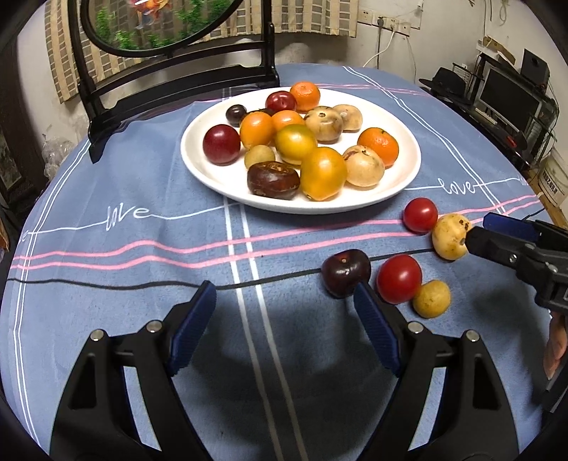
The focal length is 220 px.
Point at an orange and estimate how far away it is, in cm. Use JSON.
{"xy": [377, 139], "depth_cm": 18.0}
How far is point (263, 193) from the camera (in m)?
0.156
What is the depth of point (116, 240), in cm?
15.4
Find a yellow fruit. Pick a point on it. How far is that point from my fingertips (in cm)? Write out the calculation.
Where the fingertips would meet: pixel (283, 281), depth ~ 13.1 cm
Yellow fruit: pixel (324, 168), depth ~ 15.1 cm
Ahead = object depth - fingertip depth = 15.1 - 13.1 = 2.0 cm
Right of the fingertips ~ 2.9 cm
Down from the fingertips ~ -7.5 cm
Total distance = sqrt(ahead**2 + right**2 + down**2) = sqrt(2.0**2 + 2.9**2 + (-7.5)**2) = 8.3 cm
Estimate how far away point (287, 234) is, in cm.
16.1
